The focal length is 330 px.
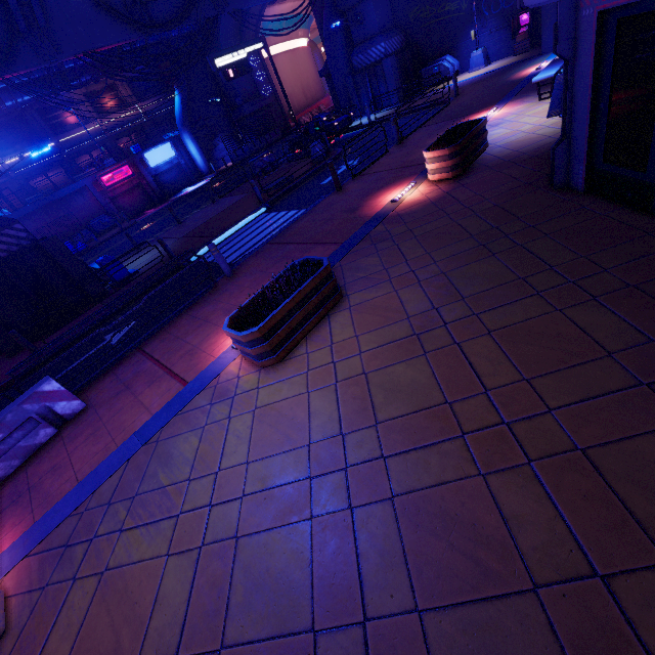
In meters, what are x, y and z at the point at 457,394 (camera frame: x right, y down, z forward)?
(1.54, 0.79, 3.87)

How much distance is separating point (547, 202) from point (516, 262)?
207 centimetres

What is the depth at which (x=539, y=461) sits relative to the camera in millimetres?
3023

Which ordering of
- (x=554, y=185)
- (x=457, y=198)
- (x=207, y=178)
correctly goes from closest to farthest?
(x=554, y=185), (x=457, y=198), (x=207, y=178)

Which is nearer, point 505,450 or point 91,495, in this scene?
point 505,450

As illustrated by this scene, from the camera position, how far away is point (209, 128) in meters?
37.1

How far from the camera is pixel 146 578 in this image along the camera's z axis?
142 inches

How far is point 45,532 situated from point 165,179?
4063 centimetres

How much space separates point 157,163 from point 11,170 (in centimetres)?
1290

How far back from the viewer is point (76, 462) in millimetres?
5695

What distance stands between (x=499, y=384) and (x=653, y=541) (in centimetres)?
170

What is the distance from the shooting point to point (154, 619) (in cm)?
324

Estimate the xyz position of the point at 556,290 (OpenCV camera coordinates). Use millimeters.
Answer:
(3162, -516, 4527)

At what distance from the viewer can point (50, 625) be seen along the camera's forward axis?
3.60m

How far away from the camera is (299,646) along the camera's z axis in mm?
2668

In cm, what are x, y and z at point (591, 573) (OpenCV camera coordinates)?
(190, 177, 236)

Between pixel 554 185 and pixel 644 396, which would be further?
pixel 554 185

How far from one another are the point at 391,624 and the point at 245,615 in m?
1.35

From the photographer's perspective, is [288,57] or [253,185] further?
[288,57]

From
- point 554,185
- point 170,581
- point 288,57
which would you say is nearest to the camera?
point 170,581

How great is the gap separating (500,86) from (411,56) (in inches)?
466

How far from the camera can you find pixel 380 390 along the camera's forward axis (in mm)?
4355

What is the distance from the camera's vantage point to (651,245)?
177 inches
